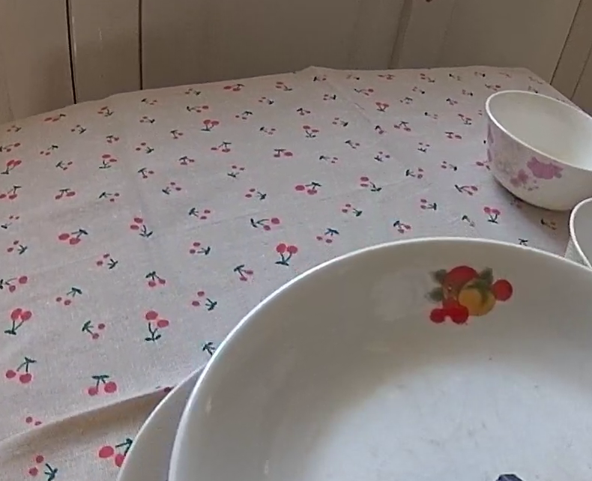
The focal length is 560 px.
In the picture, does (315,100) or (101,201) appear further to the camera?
(315,100)

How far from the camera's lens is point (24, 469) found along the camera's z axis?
20.5 cm

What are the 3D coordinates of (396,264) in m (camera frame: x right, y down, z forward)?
(0.032, 0.007, 0.181)

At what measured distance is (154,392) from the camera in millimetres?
233

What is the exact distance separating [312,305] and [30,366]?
16.0 cm

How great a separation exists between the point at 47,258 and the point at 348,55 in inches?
24.11

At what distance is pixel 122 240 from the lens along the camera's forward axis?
0.32m

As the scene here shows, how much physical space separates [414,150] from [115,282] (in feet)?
0.80

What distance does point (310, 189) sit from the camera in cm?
36.9

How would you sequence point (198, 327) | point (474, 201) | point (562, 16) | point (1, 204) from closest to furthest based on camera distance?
1. point (198, 327)
2. point (1, 204)
3. point (474, 201)
4. point (562, 16)

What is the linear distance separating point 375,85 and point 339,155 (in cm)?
13.8

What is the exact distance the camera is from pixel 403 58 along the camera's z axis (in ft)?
2.75

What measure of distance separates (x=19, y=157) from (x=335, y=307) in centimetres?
31.6

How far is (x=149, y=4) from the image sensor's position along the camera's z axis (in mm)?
630

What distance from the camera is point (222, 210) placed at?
344 mm

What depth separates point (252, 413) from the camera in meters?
0.14

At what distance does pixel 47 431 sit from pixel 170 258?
121 millimetres

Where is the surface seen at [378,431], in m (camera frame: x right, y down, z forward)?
(0.024, 0.056, 0.156)

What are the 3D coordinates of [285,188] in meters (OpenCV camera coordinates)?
(-0.007, -0.034, 0.368)

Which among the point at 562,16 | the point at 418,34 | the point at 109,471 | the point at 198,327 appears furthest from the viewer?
the point at 562,16

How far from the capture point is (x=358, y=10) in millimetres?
755

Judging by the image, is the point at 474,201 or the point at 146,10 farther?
the point at 146,10

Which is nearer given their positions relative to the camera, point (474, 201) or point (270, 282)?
point (270, 282)
